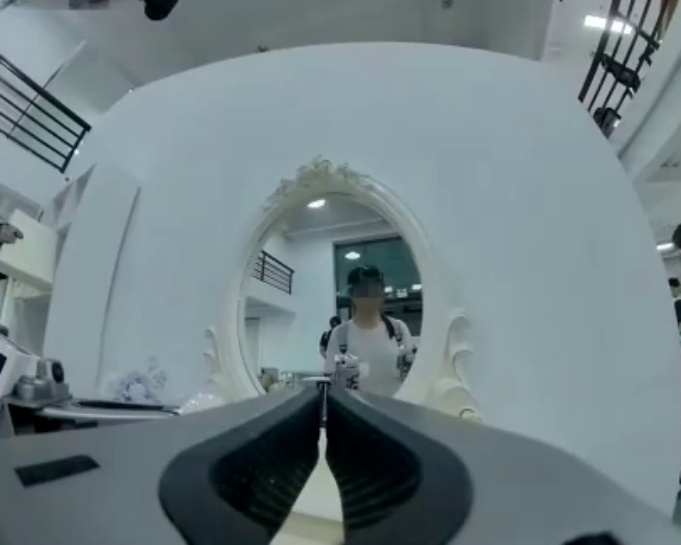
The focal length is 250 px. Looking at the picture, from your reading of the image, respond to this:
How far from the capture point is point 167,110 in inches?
50.81

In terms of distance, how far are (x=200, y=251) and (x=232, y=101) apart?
799mm

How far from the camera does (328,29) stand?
9.819 feet

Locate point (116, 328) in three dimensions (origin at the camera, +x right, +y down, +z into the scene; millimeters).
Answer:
(-870, 229, 787)

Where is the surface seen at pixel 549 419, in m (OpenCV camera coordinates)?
(0.422, 0.300, 0.394)

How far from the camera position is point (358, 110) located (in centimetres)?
74.9

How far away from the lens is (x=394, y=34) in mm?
3015

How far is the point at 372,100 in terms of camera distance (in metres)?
0.75

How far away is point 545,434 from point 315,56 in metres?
1.55

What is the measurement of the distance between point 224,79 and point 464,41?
4043 mm

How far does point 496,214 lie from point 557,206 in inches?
6.64

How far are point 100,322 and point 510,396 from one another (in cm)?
138.0

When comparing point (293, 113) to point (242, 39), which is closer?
point (293, 113)

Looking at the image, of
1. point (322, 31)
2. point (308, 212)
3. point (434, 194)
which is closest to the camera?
point (434, 194)

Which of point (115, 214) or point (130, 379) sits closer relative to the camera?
point (130, 379)

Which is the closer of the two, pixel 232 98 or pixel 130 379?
pixel 130 379

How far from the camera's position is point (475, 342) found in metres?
0.48

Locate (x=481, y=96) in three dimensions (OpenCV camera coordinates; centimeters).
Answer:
(44.9, -54.7, 64.3)

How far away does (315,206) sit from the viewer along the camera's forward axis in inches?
26.77

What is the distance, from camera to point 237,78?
110.7cm

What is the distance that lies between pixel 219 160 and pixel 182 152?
0.33 m

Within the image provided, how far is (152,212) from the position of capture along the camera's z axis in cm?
92.7

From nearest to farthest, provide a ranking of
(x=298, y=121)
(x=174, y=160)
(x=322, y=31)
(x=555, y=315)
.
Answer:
(x=555, y=315)
(x=298, y=121)
(x=174, y=160)
(x=322, y=31)
